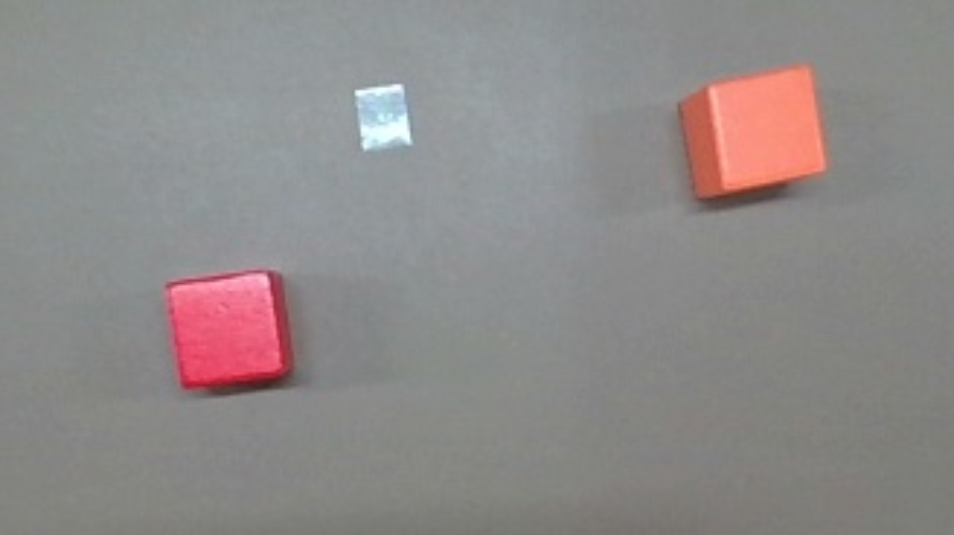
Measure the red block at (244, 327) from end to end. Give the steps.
True size ≈ 5.2 cm
Edges: (174, 337), (287, 322)
Size in the image = √((287 − 174)² + (337 − 322)²) = 114 px
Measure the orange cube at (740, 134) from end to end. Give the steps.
True size ≈ 6.0 cm
Edges: (688, 145), (819, 119)
Size in the image = √((819 − 688)² + (145 − 119)²) = 134 px
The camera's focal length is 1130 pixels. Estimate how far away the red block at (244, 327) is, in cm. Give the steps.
Distance from the camera = focal length × true size / size in the image = 1130 × 5.2 / 114 = 51.5 cm
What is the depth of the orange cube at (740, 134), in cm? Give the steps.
Distance from the camera = focal length × true size / size in the image = 1130 × 6.0 / 134 = 50.6 cm
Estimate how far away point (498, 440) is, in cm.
57.6
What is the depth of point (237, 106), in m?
0.551
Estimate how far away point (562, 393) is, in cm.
57.4
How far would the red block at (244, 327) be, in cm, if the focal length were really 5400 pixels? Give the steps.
Distance from the camera = focal length × true size / size in the image = 5400 × 5.2 / 114 = 246.3 cm
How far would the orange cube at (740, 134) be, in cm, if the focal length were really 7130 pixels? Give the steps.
Distance from the camera = focal length × true size / size in the image = 7130 × 6.0 / 134 = 319.3 cm
